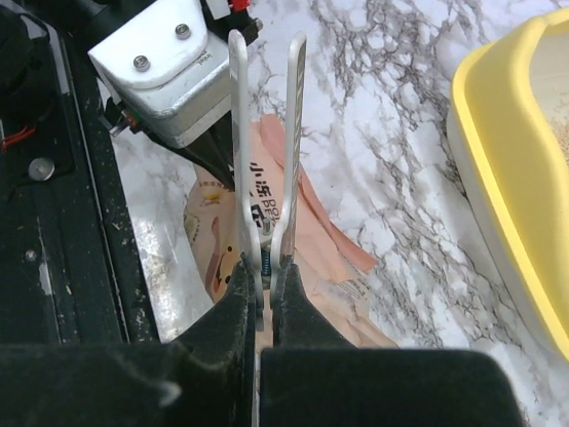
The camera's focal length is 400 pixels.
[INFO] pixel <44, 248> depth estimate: 17 inches.
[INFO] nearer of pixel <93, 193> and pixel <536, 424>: Pixel <536, 424>.
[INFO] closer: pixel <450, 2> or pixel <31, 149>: Pixel <31, 149>.
